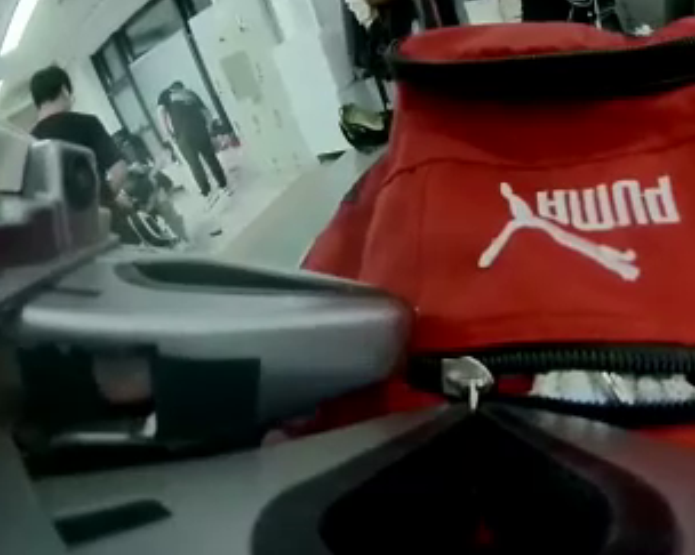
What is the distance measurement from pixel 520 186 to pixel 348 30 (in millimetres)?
2695

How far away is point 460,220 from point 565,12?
5.277 feet

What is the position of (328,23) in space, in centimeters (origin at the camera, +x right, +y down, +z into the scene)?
(-28.1, -193.5, 237.6)

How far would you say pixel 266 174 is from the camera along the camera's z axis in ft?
11.707

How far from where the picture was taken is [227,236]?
9.722 feet

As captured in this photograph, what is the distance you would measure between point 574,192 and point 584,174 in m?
0.011

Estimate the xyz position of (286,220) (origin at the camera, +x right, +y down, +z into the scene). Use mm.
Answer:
(-424, -385, 2466)

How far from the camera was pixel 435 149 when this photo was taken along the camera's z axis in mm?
165

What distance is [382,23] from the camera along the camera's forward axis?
1975mm

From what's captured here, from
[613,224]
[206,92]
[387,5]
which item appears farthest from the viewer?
[206,92]

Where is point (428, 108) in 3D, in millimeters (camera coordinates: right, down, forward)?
(41, -95, 176)

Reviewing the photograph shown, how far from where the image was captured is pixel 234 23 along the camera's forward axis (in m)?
2.569

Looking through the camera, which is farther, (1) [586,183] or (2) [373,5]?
(2) [373,5]

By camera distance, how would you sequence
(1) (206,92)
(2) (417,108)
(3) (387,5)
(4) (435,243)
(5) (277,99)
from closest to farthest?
(4) (435,243) < (2) (417,108) < (3) (387,5) < (5) (277,99) < (1) (206,92)

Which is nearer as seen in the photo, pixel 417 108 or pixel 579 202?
pixel 579 202

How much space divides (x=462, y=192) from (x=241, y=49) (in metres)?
3.308

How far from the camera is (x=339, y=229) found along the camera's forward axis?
0.232 metres

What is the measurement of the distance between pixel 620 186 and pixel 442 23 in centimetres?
253.1

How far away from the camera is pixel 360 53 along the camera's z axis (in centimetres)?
225.8

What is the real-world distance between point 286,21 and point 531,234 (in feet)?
10.229

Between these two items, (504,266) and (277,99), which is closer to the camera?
(504,266)

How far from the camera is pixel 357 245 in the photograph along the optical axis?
8.41 inches

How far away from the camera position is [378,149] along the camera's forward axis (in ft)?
8.567
